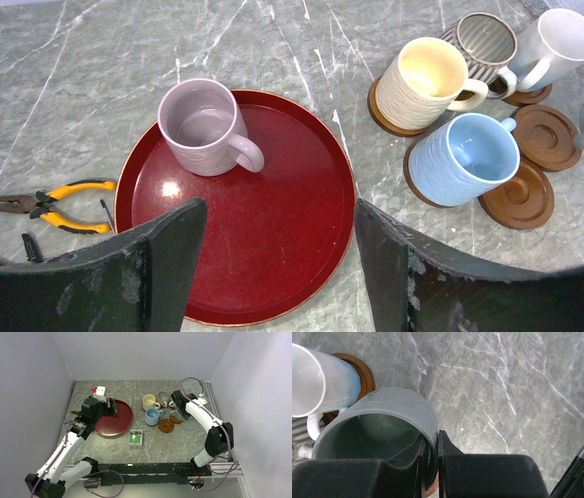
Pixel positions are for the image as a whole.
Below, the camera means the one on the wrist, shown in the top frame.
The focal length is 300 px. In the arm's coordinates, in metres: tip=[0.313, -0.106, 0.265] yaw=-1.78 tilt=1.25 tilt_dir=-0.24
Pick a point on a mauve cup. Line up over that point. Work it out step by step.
Mauve cup: pixel (203, 127)
Spot straight below the gripper: (269, 249)
Gap right in the image ≈ -0.099 m
Gap up in the image ≈ 0.164 m
Image right, in the arm's axes = (cos(yaw), sin(yaw)) = (cos(-1.78), sin(-1.78)) = (-0.208, -0.978)
Image up, in the arm's axes = (-sin(yaw), cos(yaw)) = (0.978, -0.208)
Move = gap right * image right + gap up * image up = -0.099 * (-0.208, -0.978) + 0.164 * (0.978, -0.208) = (0.181, 0.063) m
New position = tip + move = (0.313, -0.106) + (0.181, 0.063) = (0.494, -0.043) m
Length of the move = sqrt(0.181^2 + 0.063^2) = 0.192 m
Lined up to begin with (within 0.02 m)? 0.192 >= 0.02, so no
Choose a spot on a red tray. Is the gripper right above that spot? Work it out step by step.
Red tray: pixel (289, 276)
Spot straight below the gripper: (269, 249)
Gap right in the image ≈ 0.025 m
Gap up in the image ≈ -0.032 m
Image right, in the arm's axes = (cos(yaw), sin(yaw)) = (cos(-1.78), sin(-1.78)) = (-0.208, -0.978)
Image up, in the arm's axes = (-sin(yaw), cos(yaw)) = (0.978, -0.208)
Move = gap right * image right + gap up * image up = 0.025 * (-0.208, -0.978) + (-0.032) * (0.978, -0.208) = (-0.036, -0.018) m
New position = tip + move = (0.313, -0.106) + (-0.036, -0.018) = (0.277, -0.124) m
Length of the move = sqrt((-0.036)^2 + (-0.018)^2) = 0.040 m
Lined up (within 0.02 m)? 0.040 >= 0.02, so no
